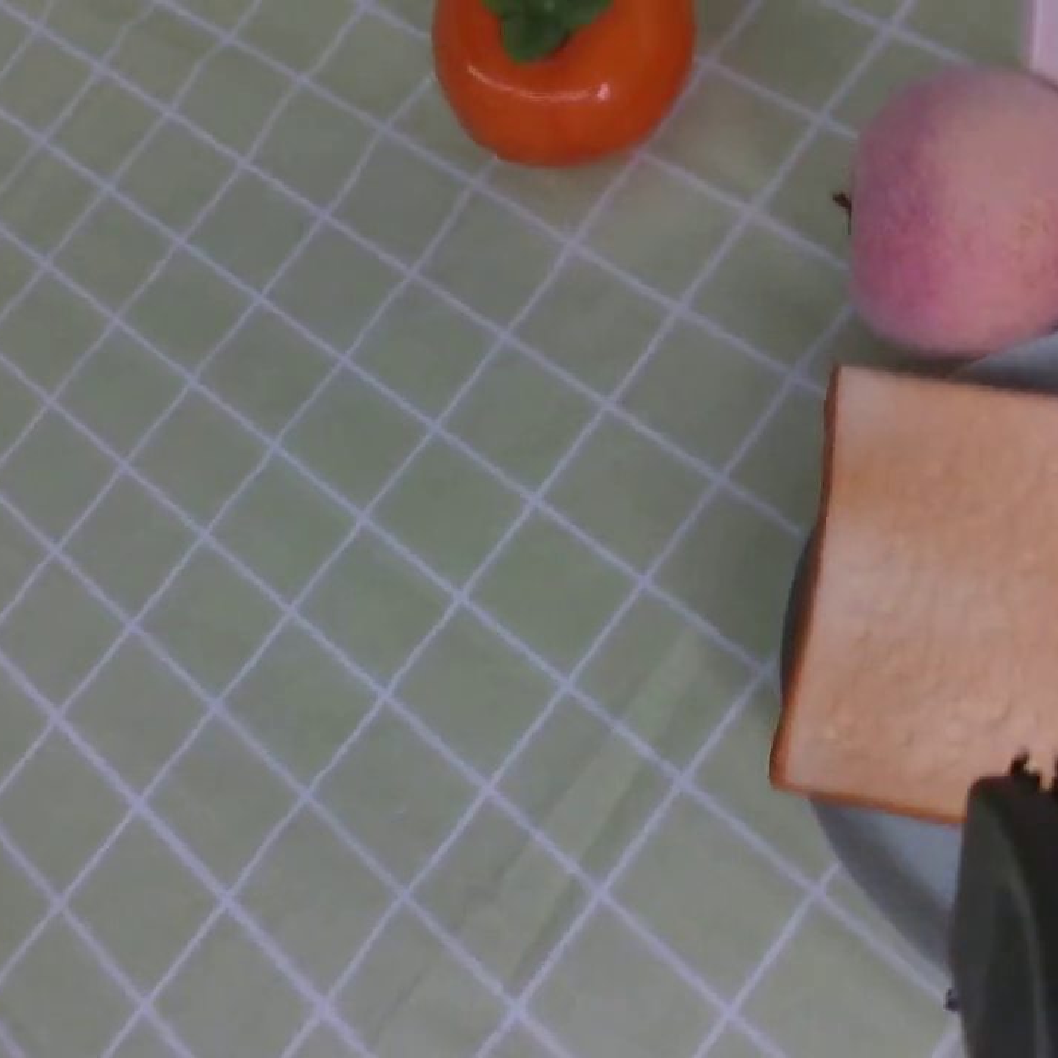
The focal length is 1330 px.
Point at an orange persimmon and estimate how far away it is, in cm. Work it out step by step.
Pixel: (559, 68)
Edges: (440, 83), (684, 83)
Span in pixels = 684 - 440 = 244 px
Actual span ~ 8.3 cm
Distance = focal length * actual span / span in pixels = 1330 * 8.3 / 244 = 45.2 cm
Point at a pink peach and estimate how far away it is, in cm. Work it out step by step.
Pixel: (989, 178)
Edges: (991, 71), (991, 351)
Span in pixels = 351 - 71 = 280 px
Actual span ~ 7.7 cm
Distance = focal length * actual span / span in pixels = 1330 * 7.7 / 280 = 36.6 cm
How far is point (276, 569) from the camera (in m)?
0.470
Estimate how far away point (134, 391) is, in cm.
52.0
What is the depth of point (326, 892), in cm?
42.2
